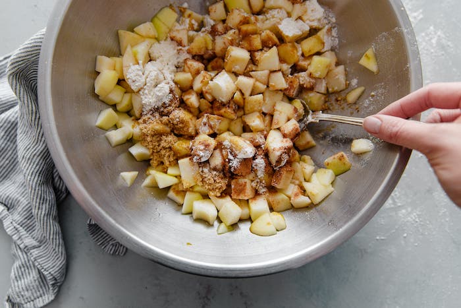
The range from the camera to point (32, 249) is 523 millimetres.
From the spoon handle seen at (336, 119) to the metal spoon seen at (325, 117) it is 13 millimetres.
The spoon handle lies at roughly 499 millimetres from the camera.
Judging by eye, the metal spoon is 508 millimetres from the camera.
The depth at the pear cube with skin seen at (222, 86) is 504 millimetres.
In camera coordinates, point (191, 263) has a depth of 452 millimetres.
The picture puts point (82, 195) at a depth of 451 millimetres.
